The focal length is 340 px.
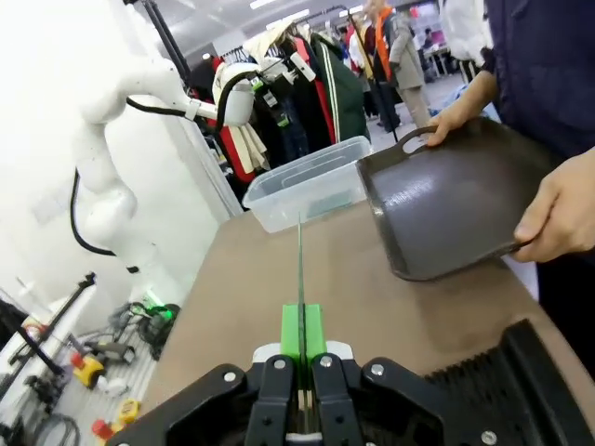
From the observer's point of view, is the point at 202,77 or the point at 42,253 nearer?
the point at 202,77

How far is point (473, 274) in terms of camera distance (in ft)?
1.380

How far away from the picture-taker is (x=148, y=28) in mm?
1868

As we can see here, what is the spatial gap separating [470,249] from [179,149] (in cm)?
181.6

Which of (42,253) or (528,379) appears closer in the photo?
(528,379)

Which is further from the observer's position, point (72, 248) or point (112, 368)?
point (72, 248)

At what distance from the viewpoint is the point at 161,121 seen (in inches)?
68.97

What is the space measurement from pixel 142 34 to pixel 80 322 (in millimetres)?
1794

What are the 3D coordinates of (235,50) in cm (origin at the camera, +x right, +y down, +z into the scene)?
(-38.3, -110.3, 182.8)

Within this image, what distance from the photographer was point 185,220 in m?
2.014

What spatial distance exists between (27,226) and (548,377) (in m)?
2.973

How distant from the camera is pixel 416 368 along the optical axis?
33.7 centimetres

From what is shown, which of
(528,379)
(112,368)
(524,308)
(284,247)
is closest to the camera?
(528,379)

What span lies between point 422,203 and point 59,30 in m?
2.305

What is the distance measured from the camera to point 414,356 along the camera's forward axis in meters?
0.355

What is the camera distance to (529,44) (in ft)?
0.979

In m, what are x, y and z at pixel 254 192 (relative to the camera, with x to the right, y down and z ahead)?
(-0.113, -0.097, 0.854)

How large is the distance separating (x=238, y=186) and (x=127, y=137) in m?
0.922

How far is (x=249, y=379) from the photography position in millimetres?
108

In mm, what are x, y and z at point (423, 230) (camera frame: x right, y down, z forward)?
(168, 1, 429)

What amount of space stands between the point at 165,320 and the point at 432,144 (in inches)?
32.24

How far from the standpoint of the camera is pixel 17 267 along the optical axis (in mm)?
2062

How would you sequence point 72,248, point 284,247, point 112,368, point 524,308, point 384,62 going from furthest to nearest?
point 384,62
point 72,248
point 112,368
point 284,247
point 524,308
